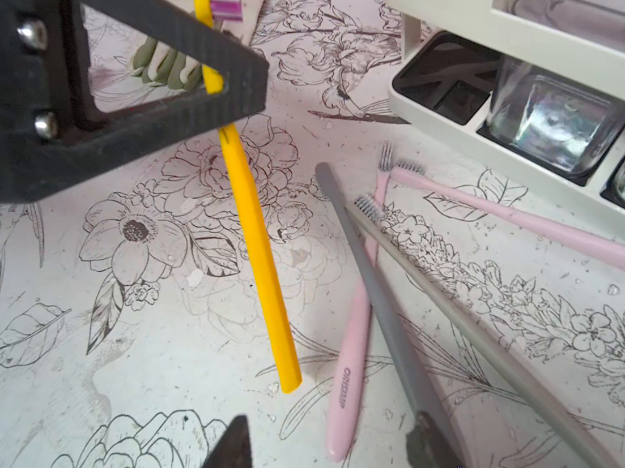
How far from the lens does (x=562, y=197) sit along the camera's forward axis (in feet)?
0.75

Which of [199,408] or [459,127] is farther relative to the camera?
[459,127]

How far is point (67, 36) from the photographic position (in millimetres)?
108

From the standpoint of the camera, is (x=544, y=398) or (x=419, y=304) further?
(x=419, y=304)

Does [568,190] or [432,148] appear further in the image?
[432,148]

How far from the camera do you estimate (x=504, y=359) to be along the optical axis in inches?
7.72

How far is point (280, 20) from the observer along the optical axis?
1.202 feet

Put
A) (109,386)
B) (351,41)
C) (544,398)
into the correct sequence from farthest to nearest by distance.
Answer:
(351,41), (109,386), (544,398)

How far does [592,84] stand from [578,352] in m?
0.12

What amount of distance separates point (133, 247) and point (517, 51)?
0.27 meters

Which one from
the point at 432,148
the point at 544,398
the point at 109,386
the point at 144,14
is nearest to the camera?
the point at 144,14

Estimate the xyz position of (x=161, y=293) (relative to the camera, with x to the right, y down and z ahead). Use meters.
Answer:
(-0.100, 0.037, 0.261)

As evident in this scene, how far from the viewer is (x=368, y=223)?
0.24m

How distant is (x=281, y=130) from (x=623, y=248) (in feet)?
0.77

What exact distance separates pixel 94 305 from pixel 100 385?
0.169 feet

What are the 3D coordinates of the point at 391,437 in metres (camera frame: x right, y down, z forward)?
(0.041, 0.096, 0.195)

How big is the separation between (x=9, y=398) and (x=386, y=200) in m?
0.27

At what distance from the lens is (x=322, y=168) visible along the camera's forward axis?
0.28 m

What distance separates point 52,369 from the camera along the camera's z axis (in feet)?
0.83

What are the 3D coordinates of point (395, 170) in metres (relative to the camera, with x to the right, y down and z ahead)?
(0.057, -0.041, 0.259)

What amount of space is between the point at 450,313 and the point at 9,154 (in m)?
0.20

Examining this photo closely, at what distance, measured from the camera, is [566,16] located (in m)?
0.17

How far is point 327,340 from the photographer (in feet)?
0.73
